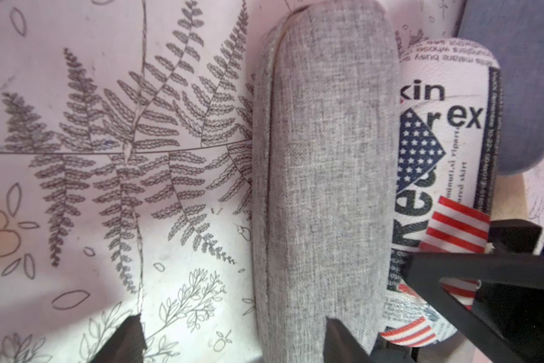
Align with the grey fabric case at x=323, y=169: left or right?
right

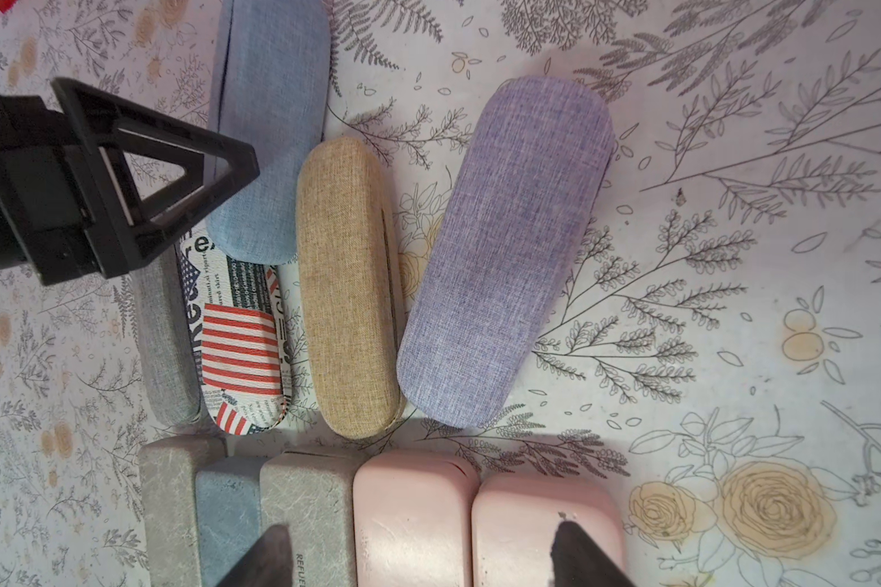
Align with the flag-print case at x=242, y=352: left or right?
left

